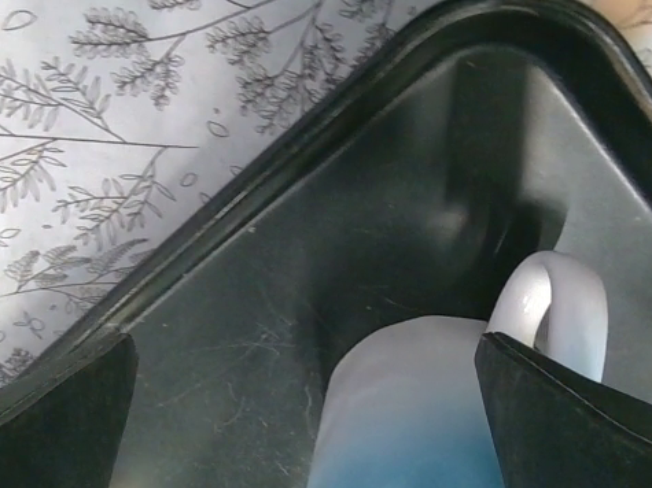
Would swinging the camera right bring the black tray at column 496, row 148 closer to the middle of the image?
yes

To tow the black tray at column 496, row 148 toward the nearer side edge of the picture, do you pull it right?
yes

